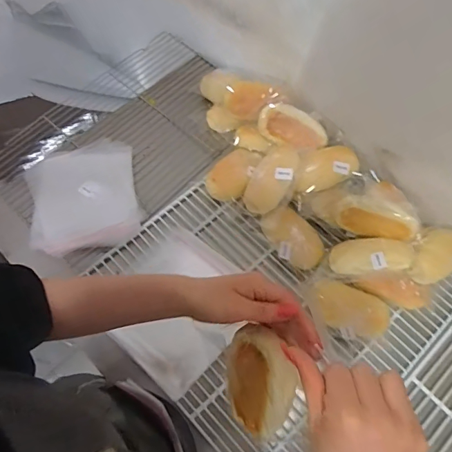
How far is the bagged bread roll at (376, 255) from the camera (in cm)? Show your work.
Opposite edges: (328, 258), (414, 253)
Physical size ≈ 14.2 cm
Apparent size = sqrt((414 - 328)^2 + (258 - 253)^2) = 86 px
Focal length ≈ 420 px
Distance from the camera = focal length * physical size / apparent size = 420 * 14.2 / 86 = 69.3 cm
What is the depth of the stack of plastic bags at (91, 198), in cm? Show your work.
Opposite edges: (29, 235), (144, 214)
Physical size ≈ 21.7 cm
Apparent size = sqrt((144 - 29)^2 + (235 - 214)^2) = 117 px
Distance from the camera = focal length * physical size / apparent size = 420 * 21.7 / 117 = 77.9 cm
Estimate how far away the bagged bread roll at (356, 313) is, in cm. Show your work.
Opposite edges: (312, 292), (389, 325)
Physical size ≈ 14.0 cm
Apparent size = sqrt((389 - 312)^2 + (325 - 292)^2) = 84 px
Distance from the camera = focal length * physical size / apparent size = 420 * 14.0 / 84 = 70.0 cm
